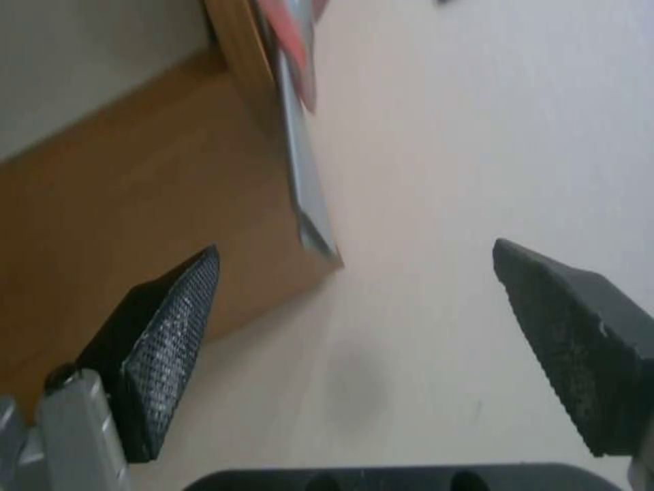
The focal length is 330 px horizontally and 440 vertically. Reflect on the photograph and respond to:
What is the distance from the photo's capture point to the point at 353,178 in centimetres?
45.1

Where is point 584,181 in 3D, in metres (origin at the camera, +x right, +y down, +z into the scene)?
(0.325, -0.059, 0.412)

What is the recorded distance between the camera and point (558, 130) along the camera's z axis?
1.406 ft

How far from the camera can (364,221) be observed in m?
0.441

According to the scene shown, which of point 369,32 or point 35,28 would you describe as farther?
point 369,32

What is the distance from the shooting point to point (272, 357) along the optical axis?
432 mm

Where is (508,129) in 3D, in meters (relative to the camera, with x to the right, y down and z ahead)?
(0.242, -0.114, 0.438)

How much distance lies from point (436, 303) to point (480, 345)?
0.207 ft

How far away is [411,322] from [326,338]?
108 mm

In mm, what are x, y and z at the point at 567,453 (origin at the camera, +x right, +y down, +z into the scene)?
(265, 174, 360)

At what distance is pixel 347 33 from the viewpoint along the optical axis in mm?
485

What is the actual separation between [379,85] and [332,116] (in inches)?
2.99

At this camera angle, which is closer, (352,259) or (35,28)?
(35,28)

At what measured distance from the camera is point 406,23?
1.582ft

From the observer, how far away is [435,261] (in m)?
0.422

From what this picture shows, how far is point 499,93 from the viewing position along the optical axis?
17.65 inches

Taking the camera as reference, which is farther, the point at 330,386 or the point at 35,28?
the point at 330,386

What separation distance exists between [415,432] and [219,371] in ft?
0.844

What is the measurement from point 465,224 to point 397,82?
0.176m

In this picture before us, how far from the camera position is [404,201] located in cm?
43.9

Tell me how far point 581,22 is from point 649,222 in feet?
0.729
